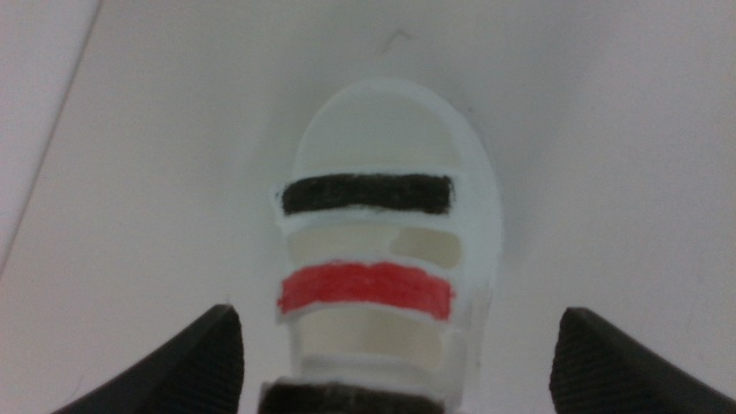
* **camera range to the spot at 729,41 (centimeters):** 13.1
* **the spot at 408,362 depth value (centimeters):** 12.0
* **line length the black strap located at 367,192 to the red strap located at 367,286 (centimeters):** 2.5
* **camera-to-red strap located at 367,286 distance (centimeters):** 12.4
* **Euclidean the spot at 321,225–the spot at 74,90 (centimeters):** 12.5
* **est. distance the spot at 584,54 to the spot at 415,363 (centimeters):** 9.3
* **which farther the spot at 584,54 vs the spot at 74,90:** spot at 74,90
